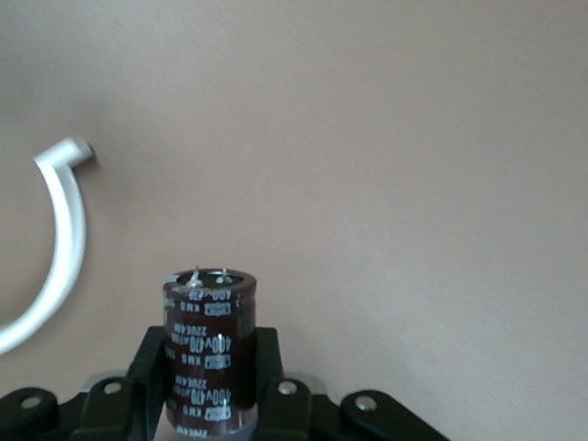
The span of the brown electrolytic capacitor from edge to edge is 28 millimetres.
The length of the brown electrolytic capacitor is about 50 millimetres.
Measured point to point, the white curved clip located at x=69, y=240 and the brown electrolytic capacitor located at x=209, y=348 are 159 millimetres apart.
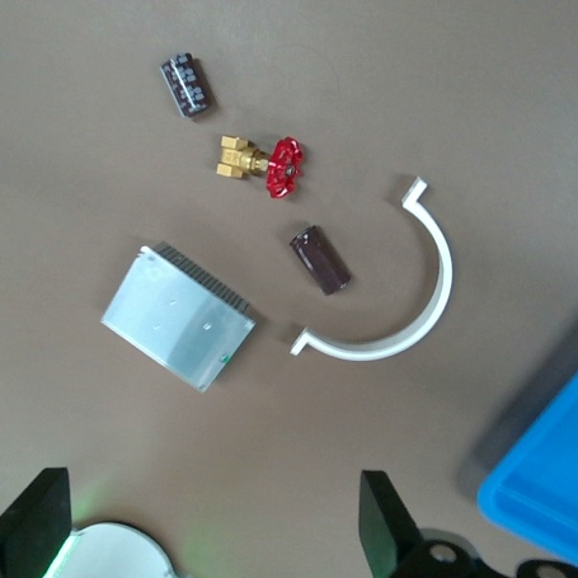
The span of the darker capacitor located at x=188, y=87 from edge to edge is 30 millimetres.
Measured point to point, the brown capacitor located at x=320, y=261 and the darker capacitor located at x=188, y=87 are 190 millimetres apart.
